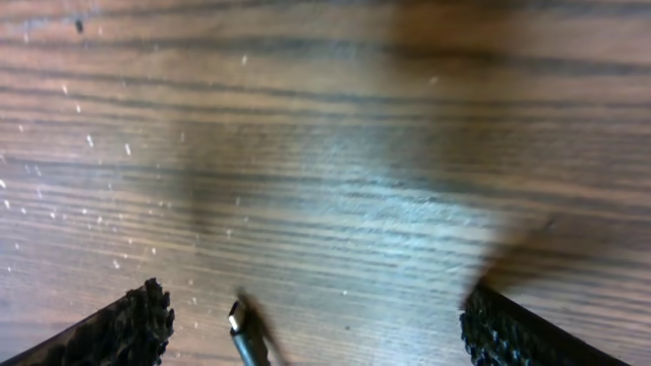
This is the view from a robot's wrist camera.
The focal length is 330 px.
1. Looking at this photo, what's the depth of the surface at (x=351, y=145)?
7.9 cm
2. is the surface at (x=214, y=282) behind the surface at (x=490, y=156) depth-wise
True or false?
true
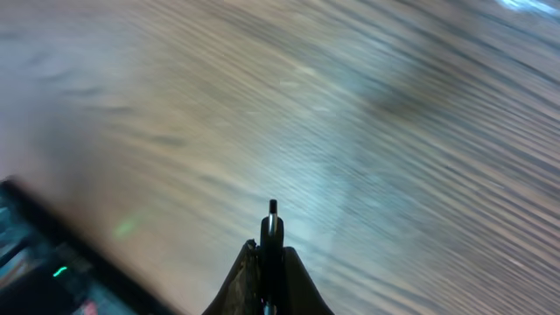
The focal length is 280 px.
3. Looking at this photo, what's the depth of the surface at (x=17, y=34)?
21.9 cm
4. is the surface at (x=24, y=167) behind the surface at (x=193, y=257) depth-wise
True or false?
true
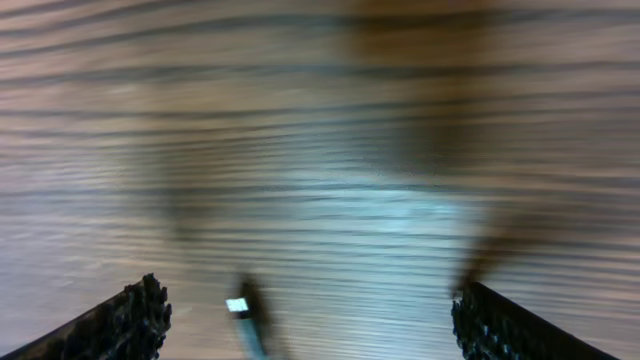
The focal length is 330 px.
5. Looking at this photo, what's the depth of the surface at (x=200, y=22)?
6.8 cm
6. is the surface at (x=579, y=91) behind the surface at (x=481, y=231) depth-wise
True or false?
false
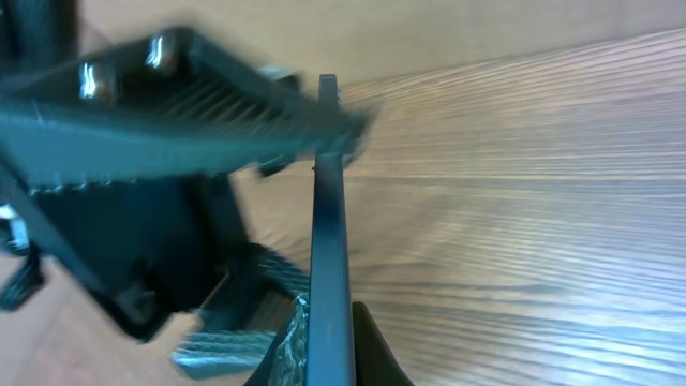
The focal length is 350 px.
7. Looking at this photo, what's the depth of the surface at (x=546, y=248)?
28.0 cm
8. is the surface at (x=227, y=287) behind the surface at (x=513, y=192) depth-wise
True or false?
false
